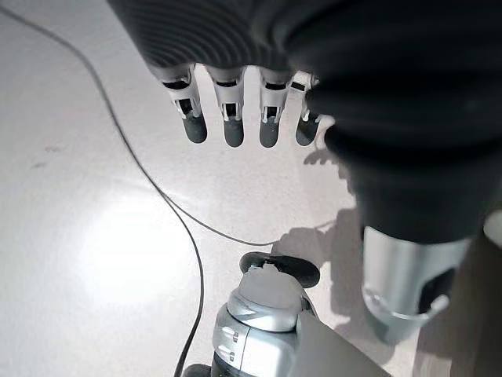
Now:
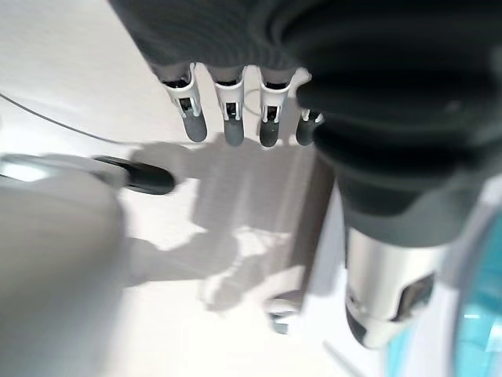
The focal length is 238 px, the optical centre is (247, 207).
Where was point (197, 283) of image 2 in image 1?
out of view
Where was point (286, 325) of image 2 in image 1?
out of view
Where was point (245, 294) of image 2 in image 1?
out of view
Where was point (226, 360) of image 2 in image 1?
out of view
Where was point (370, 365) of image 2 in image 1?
out of view
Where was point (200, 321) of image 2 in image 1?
out of view
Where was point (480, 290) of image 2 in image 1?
out of view
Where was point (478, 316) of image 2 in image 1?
out of view
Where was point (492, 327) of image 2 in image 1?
out of view
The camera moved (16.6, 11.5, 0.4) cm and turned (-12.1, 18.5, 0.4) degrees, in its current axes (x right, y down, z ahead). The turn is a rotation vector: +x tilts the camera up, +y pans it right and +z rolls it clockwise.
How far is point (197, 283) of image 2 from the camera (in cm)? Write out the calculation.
In image 1: out of view, so can't triangulate
Estimated depth ~ 71.1 cm
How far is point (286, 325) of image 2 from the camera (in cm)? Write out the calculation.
In image 1: out of view, so can't triangulate
Estimated depth ~ 70.0 cm
